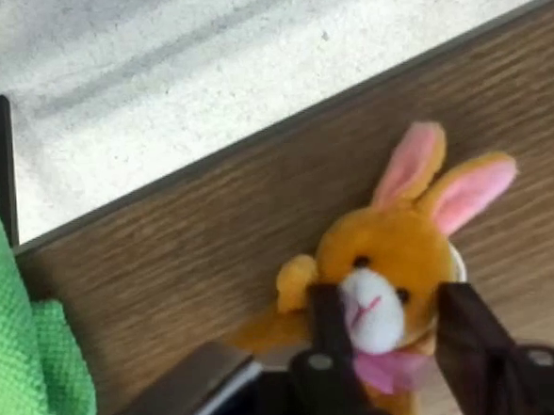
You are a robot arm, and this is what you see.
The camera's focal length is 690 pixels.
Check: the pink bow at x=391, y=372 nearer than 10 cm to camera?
no
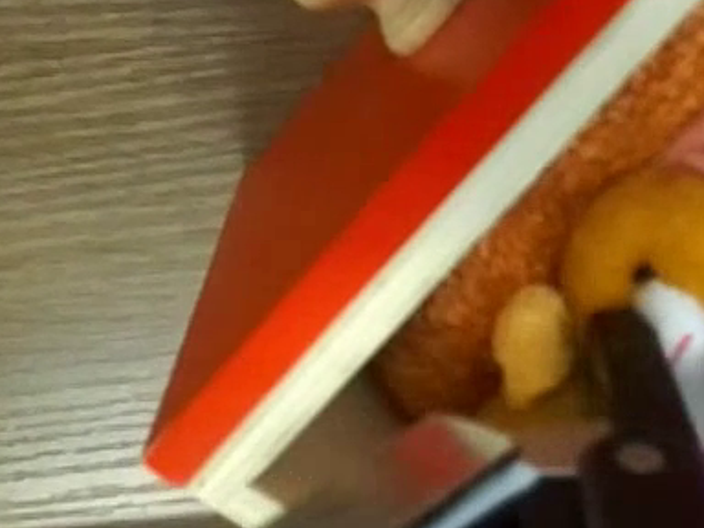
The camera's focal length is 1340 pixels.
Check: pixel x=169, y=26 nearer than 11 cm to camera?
no
